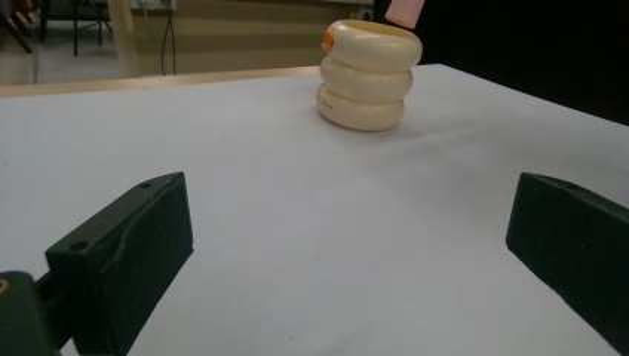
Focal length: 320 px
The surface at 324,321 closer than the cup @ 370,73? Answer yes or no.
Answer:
Yes
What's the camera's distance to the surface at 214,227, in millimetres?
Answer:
That's 206 millimetres.
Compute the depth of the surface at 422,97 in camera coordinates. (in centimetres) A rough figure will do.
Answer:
It's roughly 49 centimetres from the lens.
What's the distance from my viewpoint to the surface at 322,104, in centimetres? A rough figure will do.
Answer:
The camera is 36 centimetres from the surface at 322,104.
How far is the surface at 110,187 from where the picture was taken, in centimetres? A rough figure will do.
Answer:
Roughly 22 centimetres.
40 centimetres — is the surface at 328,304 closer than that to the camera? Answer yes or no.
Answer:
Yes
